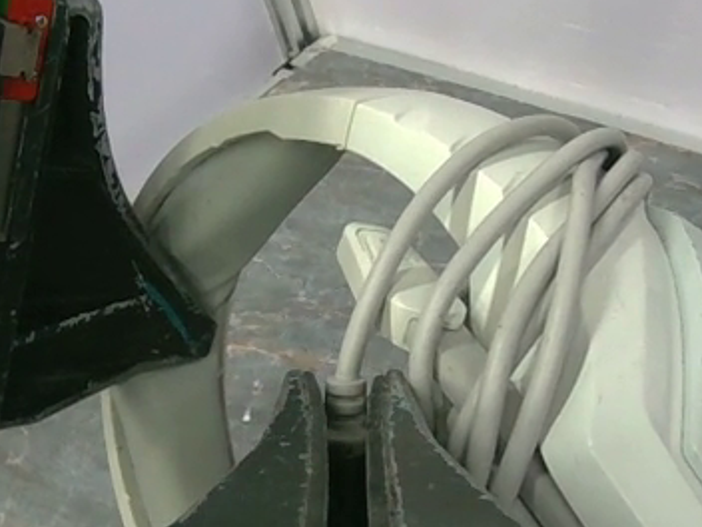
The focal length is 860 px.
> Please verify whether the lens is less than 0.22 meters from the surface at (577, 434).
yes
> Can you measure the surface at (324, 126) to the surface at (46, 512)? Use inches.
approx 16.2 inches
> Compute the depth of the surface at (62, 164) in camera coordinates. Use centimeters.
Looks like 18.2 centimeters.
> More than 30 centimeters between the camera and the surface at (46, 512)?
yes
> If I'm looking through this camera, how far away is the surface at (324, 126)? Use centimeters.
Somewhere near 17.5 centimeters.
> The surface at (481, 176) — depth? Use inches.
Close to 5.9 inches.
